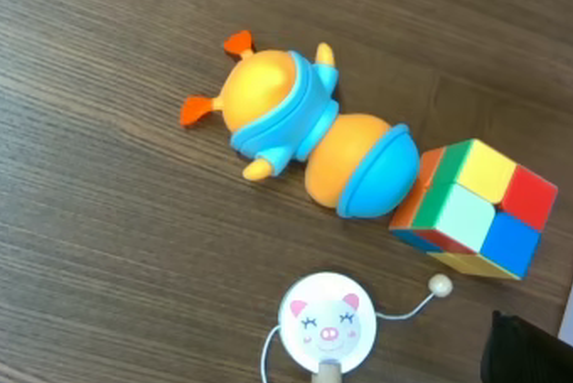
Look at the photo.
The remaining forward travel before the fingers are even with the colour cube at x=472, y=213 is 5.6 inches.
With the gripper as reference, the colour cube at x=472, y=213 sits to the right.
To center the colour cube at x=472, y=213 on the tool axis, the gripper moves 4.5 inches to the right and 2.6 inches down.
